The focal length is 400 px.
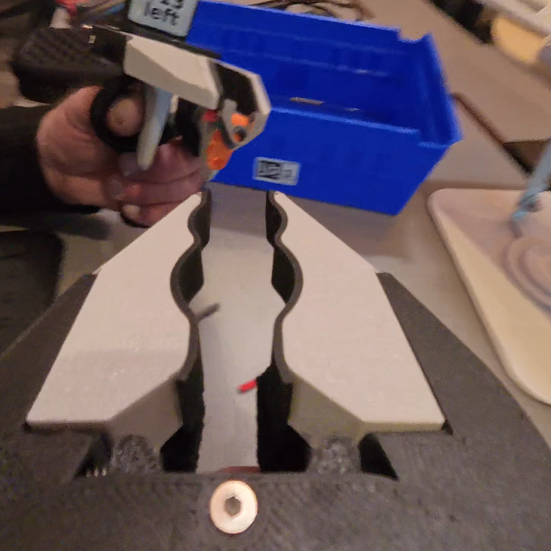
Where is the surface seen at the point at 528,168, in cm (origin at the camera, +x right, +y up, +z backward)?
(29.7, 13.2, -49.6)

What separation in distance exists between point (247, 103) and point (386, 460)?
0.433ft

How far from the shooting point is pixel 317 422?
0.074 meters

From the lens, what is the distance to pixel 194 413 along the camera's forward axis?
0.854ft

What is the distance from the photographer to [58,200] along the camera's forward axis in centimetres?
29.8

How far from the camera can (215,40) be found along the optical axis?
461 millimetres

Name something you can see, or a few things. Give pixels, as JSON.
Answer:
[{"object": "blue bin", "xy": [344, 118]}]

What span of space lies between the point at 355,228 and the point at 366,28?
24.5 centimetres

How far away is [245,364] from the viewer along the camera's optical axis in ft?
0.973

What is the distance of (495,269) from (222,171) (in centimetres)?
26.9

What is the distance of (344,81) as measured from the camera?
19.19 inches

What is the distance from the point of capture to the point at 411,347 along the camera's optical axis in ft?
0.265

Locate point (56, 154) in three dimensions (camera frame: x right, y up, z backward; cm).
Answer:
(-14.8, 8.1, -24.4)

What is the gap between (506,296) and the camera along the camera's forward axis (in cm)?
36.6
